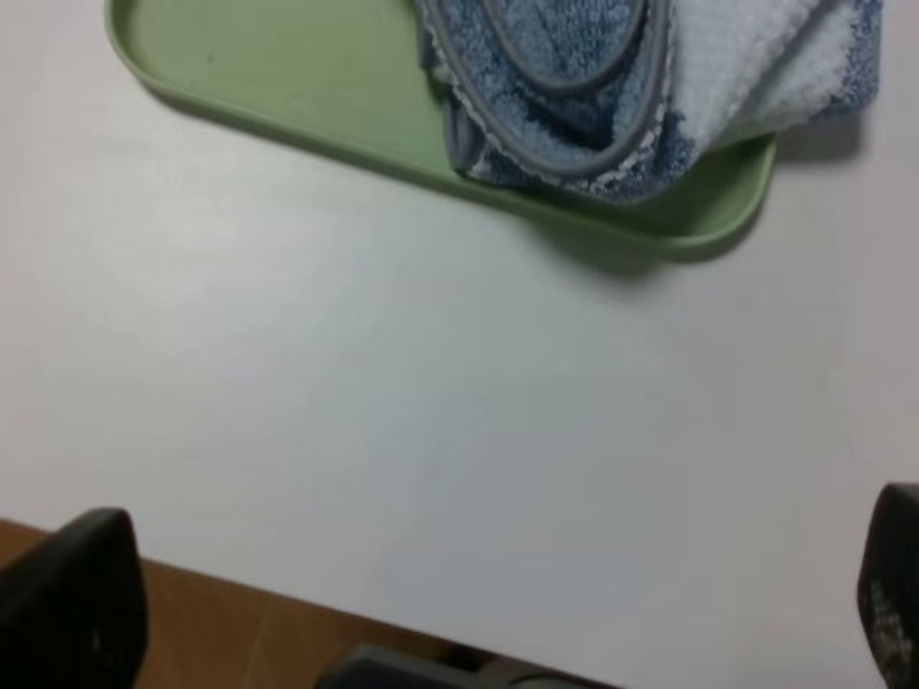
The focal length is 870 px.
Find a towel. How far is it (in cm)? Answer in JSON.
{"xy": [595, 99], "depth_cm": 28.4}
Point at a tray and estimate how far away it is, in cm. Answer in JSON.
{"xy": [320, 75], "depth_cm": 35.0}
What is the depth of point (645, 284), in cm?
34.6
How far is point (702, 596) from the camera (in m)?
0.328
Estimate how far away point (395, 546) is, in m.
0.323
